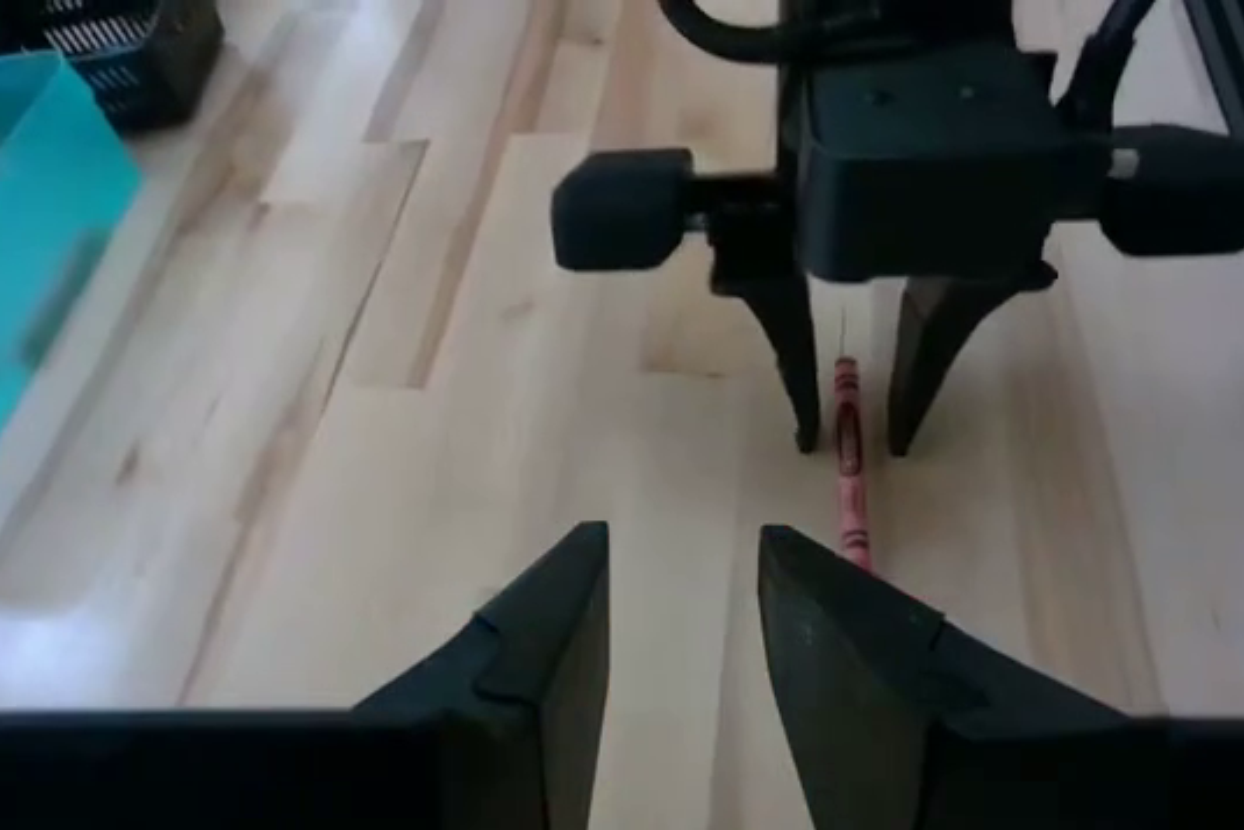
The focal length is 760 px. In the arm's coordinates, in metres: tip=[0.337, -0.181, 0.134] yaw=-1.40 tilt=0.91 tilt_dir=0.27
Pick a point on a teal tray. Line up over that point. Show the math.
Teal tray: at (3, 177)
Going straight down, the gripper lands at: (711, 732)
Offset right in the picture ≈ -0.304 m
Offset up in the picture ≈ 0.233 m
Picture right, in the arm's axes = (cos(yaw), sin(yaw)) = (cos(-1.40), sin(-1.40)) = (0.170, -0.985)
Picture up, in the arm's axes = (-sin(yaw), cos(yaw)) = (0.985, 0.170)
Move = offset right * picture right + offset up * picture up = -0.304 * (0.170, -0.985) + 0.233 * (0.985, 0.170) = (0.178, 0.339) m
Target = tip + move = (0.337, -0.181) + (0.178, 0.339) = (0.515, 0.158) m
Length of the move = sqrt(0.178^2 + 0.339^2) = 0.383 m
Lined up to begin with (within 0.02 m)? 0.383 >= 0.02, so no
